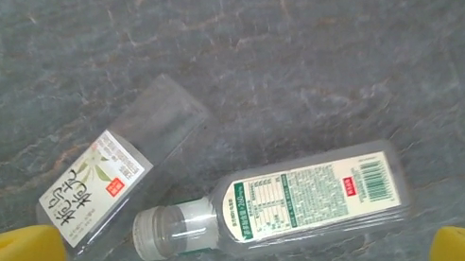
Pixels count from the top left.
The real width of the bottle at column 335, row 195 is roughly 6.1 cm.
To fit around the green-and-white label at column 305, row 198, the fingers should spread 4.0 cm.
